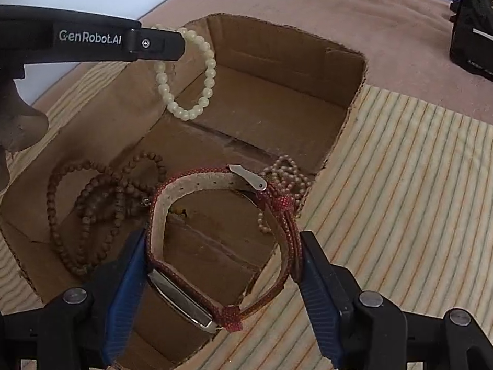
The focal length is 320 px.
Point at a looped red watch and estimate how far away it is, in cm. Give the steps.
Position in the image: (173, 286)
Edge pixels: (147, 261), (298, 237)
Size in pixels = sqrt((298 - 147)**2 + (261 - 237)**2) = 153 px
Physical size ~ 5.2 cm
Distance from the camera = focal length * physical size / size in pixels = 320 * 5.2 / 153 = 10.9 cm
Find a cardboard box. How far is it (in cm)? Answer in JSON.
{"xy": [287, 88], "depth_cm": 29.0}
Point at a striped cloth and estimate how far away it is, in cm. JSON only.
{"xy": [444, 211], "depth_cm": 19.2}
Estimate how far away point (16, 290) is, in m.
0.214
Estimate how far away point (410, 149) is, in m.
0.231
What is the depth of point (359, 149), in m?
0.241
